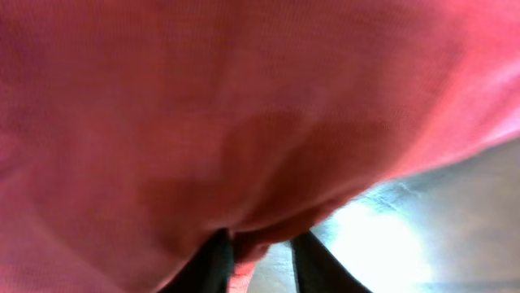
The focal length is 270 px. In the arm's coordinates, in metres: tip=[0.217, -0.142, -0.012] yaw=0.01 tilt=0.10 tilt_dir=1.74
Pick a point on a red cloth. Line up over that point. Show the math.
Red cloth: pixel (205, 115)
Spot straight below the gripper: (259, 240)
Offset right in the image ≈ -0.017 m
Offset up in the image ≈ 0.046 m
Image right, in the arm's axes = (cos(yaw), sin(yaw)) = (cos(0.01), sin(0.01)) = (1.000, 0.010)
Image up, in the arm's axes = (-sin(yaw), cos(yaw)) = (-0.010, 1.000)
Move = offset right * image right + offset up * image up = -0.017 * (1.000, 0.010) + 0.046 * (-0.010, 1.000) = (-0.017, 0.046) m
New position = tip + move = (0.217, -0.142) + (-0.017, 0.046) = (0.200, -0.096) m
Distance to move = sqrt((-0.017)^2 + 0.046^2) = 0.049 m
Already lined up (within 0.02 m)? 0.049 >= 0.02, so no
